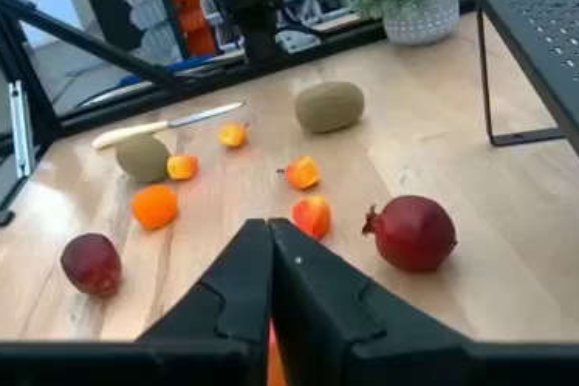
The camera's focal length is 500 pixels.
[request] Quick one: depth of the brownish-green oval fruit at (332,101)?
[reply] About 50.5 cm.
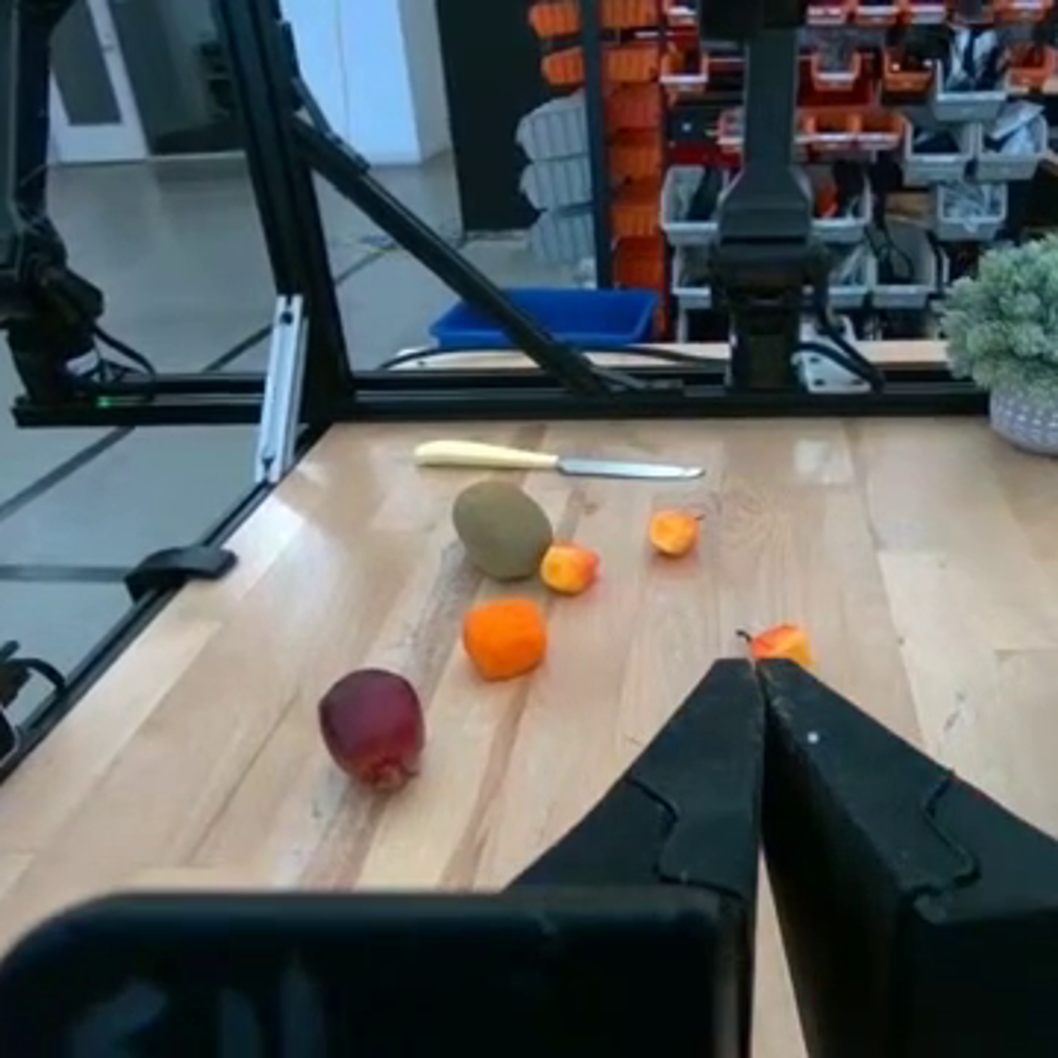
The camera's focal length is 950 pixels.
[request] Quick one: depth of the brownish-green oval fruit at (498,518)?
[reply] About 55.4 cm.
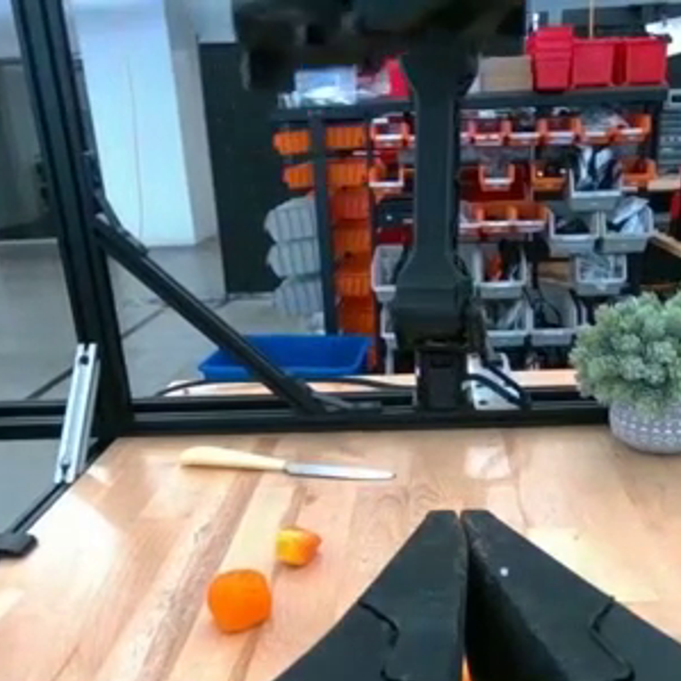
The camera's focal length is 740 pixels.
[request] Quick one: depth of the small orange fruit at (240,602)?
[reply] About 48.1 cm.
